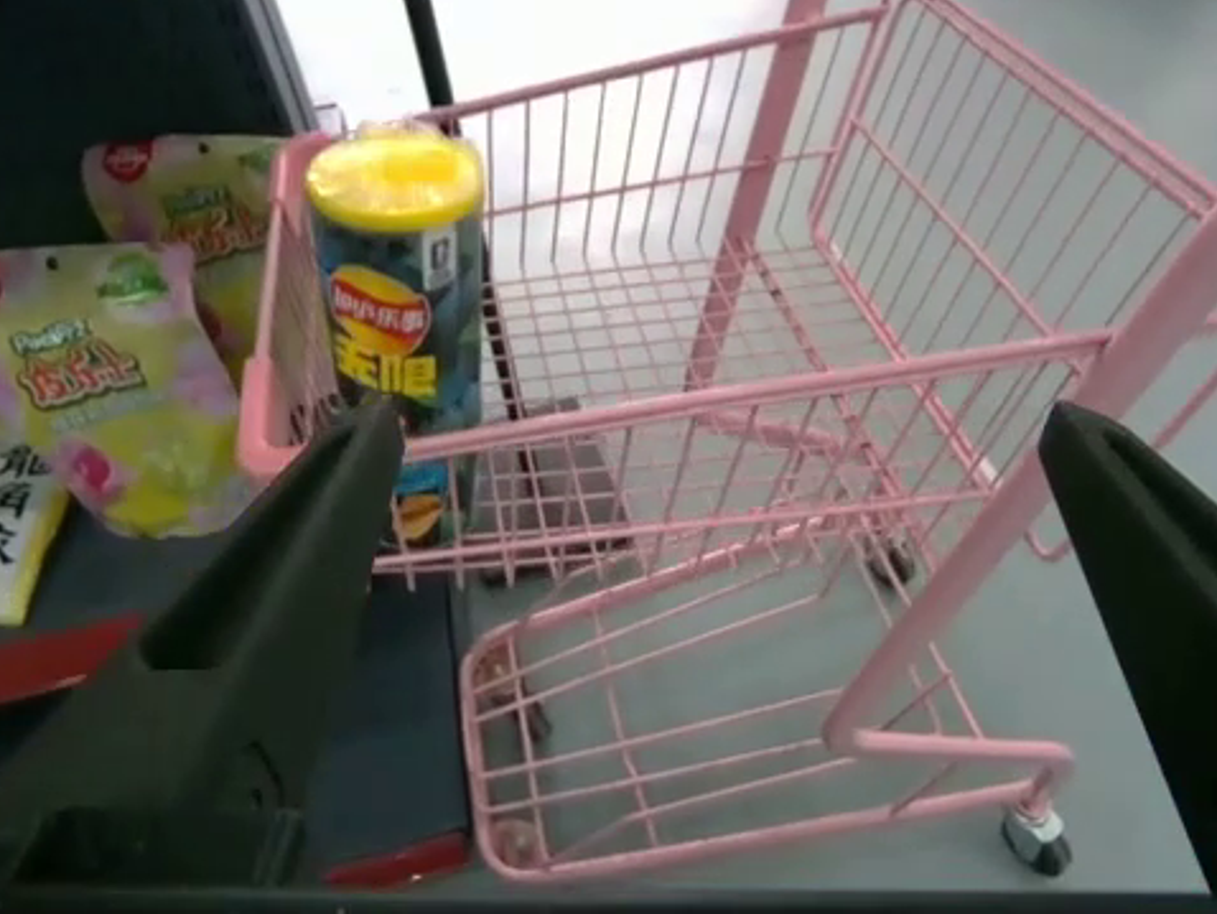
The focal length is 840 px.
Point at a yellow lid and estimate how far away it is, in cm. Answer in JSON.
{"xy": [393, 179], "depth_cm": 31.6}
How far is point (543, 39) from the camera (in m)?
2.260
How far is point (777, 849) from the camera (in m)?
0.914
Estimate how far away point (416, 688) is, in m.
0.923
